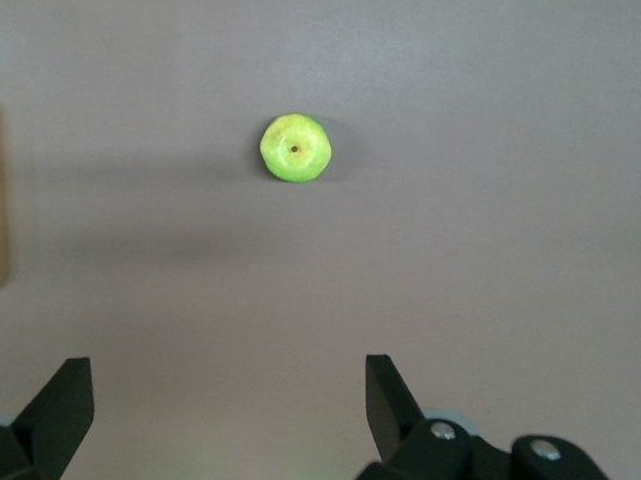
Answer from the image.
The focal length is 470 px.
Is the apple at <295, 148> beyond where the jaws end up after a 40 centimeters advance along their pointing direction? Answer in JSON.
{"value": false}
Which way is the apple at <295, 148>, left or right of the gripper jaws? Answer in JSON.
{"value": "right"}
